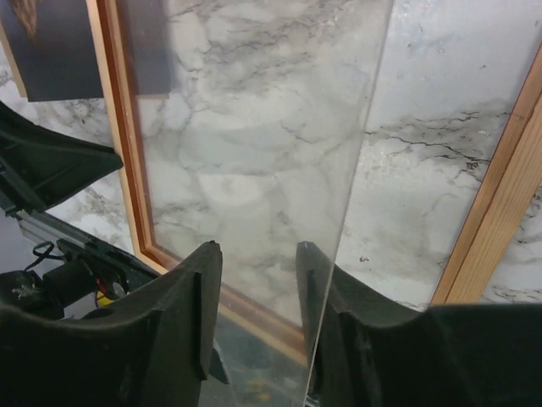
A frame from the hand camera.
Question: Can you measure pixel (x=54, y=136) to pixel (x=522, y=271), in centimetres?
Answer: 38.4 cm.

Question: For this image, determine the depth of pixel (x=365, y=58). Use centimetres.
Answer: 18.7 cm.

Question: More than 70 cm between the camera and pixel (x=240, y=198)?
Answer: No.

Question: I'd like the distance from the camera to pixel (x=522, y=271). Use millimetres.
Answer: 182 mm.

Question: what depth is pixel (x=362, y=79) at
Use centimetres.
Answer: 19.2 cm.

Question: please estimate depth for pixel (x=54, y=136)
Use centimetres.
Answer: 31.3 cm.

